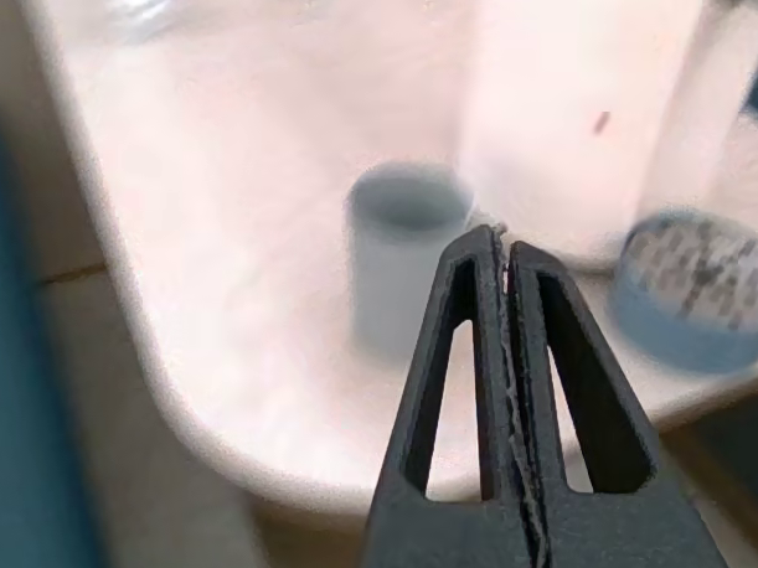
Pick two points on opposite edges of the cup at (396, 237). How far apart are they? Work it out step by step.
Real span ~ 12.3 cm
Edge pixels: (352, 331), (432, 164)
Span in pixels = sqrt((432 - 352)**2 + (331 - 164)**2) = 185 px
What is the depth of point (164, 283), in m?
0.58
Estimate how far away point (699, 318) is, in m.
0.55
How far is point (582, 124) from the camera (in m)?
0.54
